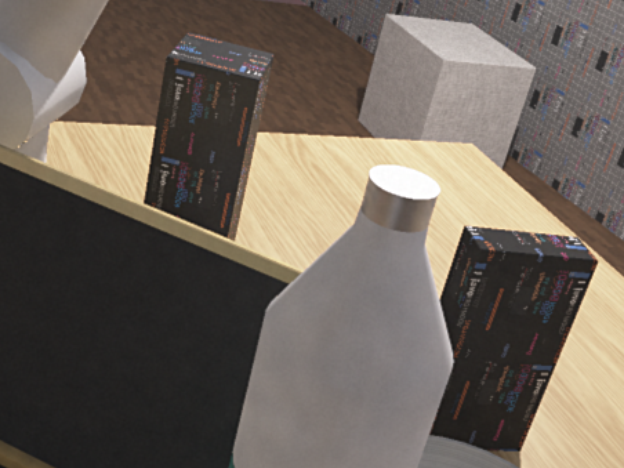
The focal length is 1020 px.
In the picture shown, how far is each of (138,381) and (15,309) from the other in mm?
95

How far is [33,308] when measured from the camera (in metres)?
0.638

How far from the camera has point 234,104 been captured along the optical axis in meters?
0.799

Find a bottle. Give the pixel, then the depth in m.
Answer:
[336,412], 0.425 m

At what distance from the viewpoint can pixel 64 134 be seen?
1139 mm

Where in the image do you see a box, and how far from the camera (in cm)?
[507,330], 73.7 cm

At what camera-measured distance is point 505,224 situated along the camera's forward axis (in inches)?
46.91

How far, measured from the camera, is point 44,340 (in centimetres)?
63.8

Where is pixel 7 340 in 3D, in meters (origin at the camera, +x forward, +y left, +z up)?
(0.646, 0.194, -0.068)

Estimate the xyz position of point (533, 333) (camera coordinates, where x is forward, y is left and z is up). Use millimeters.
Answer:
(743, -163, -73)

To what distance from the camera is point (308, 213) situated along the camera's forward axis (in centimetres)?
110.0

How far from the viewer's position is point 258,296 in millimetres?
590

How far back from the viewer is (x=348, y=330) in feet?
1.381
